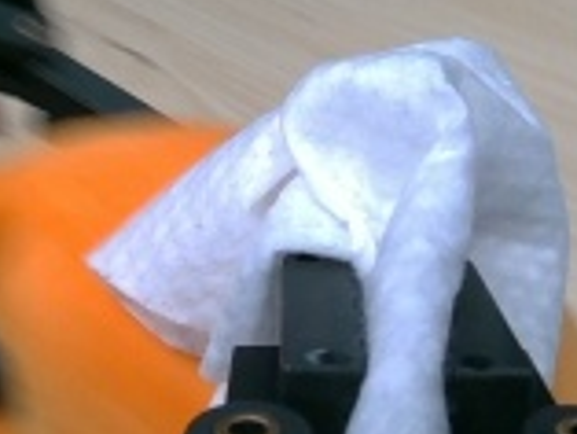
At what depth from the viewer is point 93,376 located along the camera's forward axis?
102 mm

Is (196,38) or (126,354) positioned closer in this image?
(126,354)

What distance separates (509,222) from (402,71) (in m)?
0.024

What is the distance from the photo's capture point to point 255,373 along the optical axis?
8.4 cm

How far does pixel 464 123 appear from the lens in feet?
0.289

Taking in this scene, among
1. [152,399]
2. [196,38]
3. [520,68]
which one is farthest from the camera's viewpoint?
[196,38]

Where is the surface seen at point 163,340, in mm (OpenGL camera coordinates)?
(-16, -16, -105)

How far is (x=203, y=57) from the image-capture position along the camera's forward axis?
0.406m

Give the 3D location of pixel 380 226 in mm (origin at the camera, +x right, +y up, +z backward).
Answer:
(10, -1, -88)

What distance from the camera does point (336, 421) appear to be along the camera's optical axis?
0.245ft

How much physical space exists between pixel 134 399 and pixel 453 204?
48mm

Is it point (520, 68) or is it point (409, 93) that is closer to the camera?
point (409, 93)

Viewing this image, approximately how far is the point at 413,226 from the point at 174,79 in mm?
322

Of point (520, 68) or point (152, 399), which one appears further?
point (520, 68)

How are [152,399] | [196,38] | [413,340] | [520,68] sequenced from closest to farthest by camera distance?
[413,340] < [152,399] < [520,68] < [196,38]

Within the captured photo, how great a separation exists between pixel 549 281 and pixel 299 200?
0.037 metres

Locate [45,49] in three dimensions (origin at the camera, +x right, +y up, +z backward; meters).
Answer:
(-0.053, 0.036, -0.175)

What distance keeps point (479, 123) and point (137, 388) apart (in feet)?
0.177

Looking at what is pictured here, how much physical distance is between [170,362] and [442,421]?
42 mm

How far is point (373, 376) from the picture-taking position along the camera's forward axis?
3.01 inches

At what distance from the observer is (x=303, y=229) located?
0.290 ft

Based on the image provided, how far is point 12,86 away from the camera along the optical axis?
0.588 feet

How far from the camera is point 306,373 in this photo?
0.243ft
